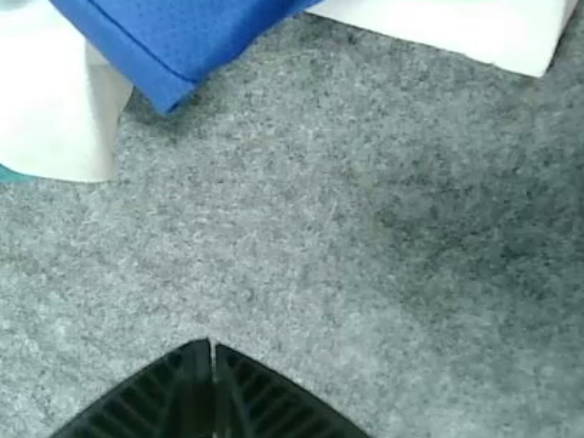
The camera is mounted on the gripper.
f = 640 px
[request] camera to point x=435, y=275 distance pls
A. 21.2 inches
B. 7.0 inches
C. 12.1 inches
[reply] B. 7.0 inches
[request] What distance separates point x=246, y=259 from point x=507, y=158?
A. 3.0 inches
B. 1.7 inches
C. 0.9 inches
[reply] A. 3.0 inches
[request] Tell me the distance between point x=464, y=45 and point x=480, y=432.
A. 13.1 inches
B. 7.2 inches
C. 2.2 inches
D. 4.0 inches
[reply] D. 4.0 inches
